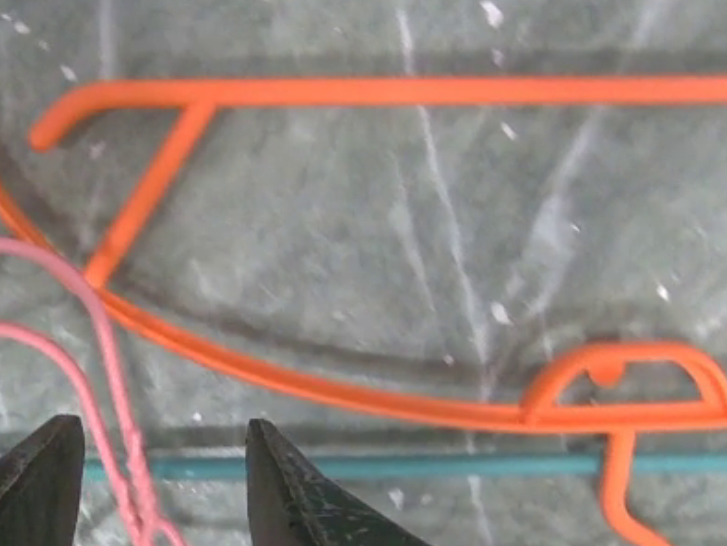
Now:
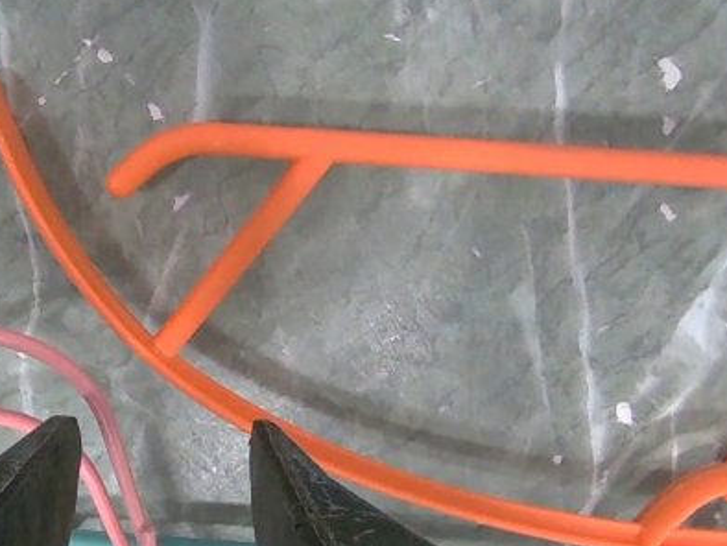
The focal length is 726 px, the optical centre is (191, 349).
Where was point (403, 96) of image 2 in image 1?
[276, 47]
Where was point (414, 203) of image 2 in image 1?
[296, 139]
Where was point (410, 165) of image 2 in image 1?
[284, 103]
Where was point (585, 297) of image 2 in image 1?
[452, 210]
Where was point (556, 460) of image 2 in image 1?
[448, 361]
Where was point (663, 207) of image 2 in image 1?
[503, 126]
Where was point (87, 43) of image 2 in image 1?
[6, 18]
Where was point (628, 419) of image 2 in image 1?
[504, 319]
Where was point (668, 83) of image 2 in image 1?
[493, 22]
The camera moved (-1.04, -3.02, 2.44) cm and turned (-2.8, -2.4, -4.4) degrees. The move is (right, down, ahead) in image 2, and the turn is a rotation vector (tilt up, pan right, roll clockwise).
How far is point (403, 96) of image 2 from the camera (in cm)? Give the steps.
In image 1: (276, 47)
Lens distortion: small
Corrected for the turn = (276, 47) rotated by (2.8, 2.4, 4.4) degrees = (334, 11)
Disparity in y = 11 - 96 = -85 px
Pixels from centre = 11 - 349 = -338 px
Depth = (focal length * move down - pixels from centre * move ahead) / disparity = (726 * (-3.02) - (-338) * 2.44) / (-85) = (-2192.52 - (-824.72)) / (-85) = -1367.8 / (-85) = 16.1 cm
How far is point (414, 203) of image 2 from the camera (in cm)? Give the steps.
In image 1: (296, 139)
Lens distortion: small
Corrected for the turn = (296, 139) rotated by (2.8, 2.4, 4.4) degrees = (347, 108)
Disparity in y = 108 - 203 = -95 px
Pixels from centre = 108 - 349 = -241 px
Depth = (focal length * move down - pixels from centre * move ahead) / disparity = (726 * (-3.02) - (-241) * 2.44) / (-95) = (-2192.52 - (-588.04)) / (-95) = -1604.48 / (-95) = 16.9 cm
